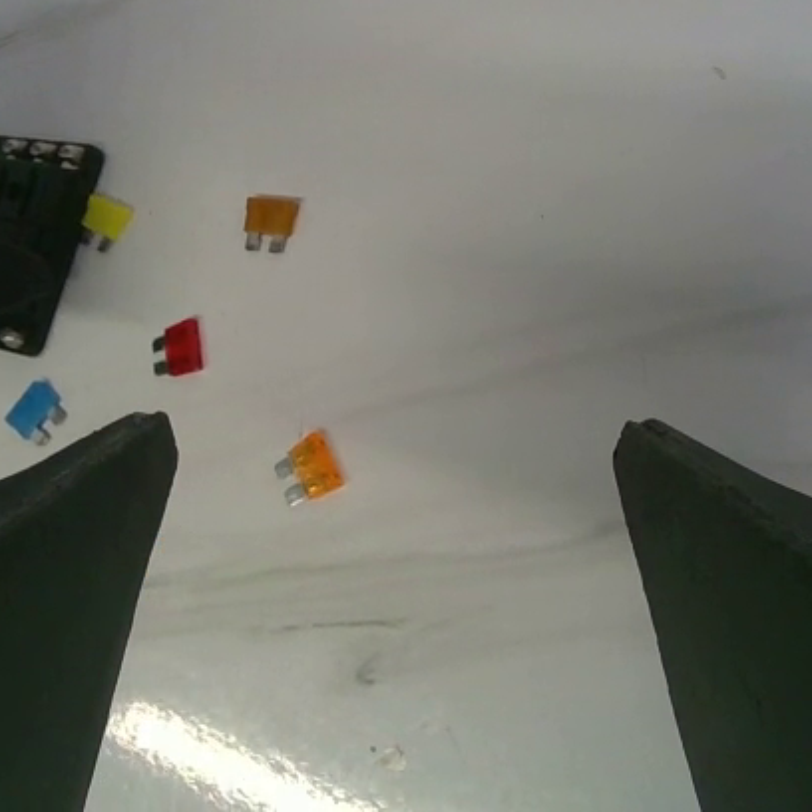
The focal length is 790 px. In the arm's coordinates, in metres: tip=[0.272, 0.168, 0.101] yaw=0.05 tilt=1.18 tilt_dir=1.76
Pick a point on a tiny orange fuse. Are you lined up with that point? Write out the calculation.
Tiny orange fuse: pixel (313, 464)
Where the gripper would land, going straight down: (488, 480)
Error right in the image ≈ -0.057 m
Error up in the image ≈ 0.007 m
Image right, in the arm's axes = (cos(yaw), sin(yaw)) = (cos(0.05), sin(0.05)) = (0.999, 0.050)
Image up, in the arm's axes = (-sin(yaw), cos(yaw)) = (-0.050, 0.999)
Move = error right × image right + error up × image up = -0.057 × (0.999, 0.050) + 0.007 × (-0.050, 0.999) = (-0.057, 0.004) m
New position = tip + move = (0.272, 0.168) + (-0.057, 0.004) = (0.215, 0.172) m
Distance to move = √((-0.057)² + 0.004²) = 0.057 m
Lined up (within 0.02 m)? 0.057 ≥ 0.02, so no
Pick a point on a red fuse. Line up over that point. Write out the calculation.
Red fuse: pixel (180, 343)
Where the gripper would land, going straight down: (488, 480)
Error right in the image ≈ -0.108 m
Error up in the image ≈ 0.051 m
Image right, in the arm's axes = (cos(yaw), sin(yaw)) = (cos(0.05), sin(0.05)) = (0.999, 0.050)
Image up, in the arm's axes = (-sin(yaw), cos(yaw)) = (-0.050, 0.999)
Move = error right × image right + error up × image up = -0.108 × (0.999, 0.050) + 0.051 × (-0.050, 0.999) = (-0.110, 0.046) m
New position = tip + move = (0.272, 0.168) + (-0.110, 0.046) = (0.162, 0.214) m
Distance to move = √((-0.110)² + 0.046²) = 0.119 m
Lined up before moving (within 0.02 m)? 0.119 ≥ 0.02, so no
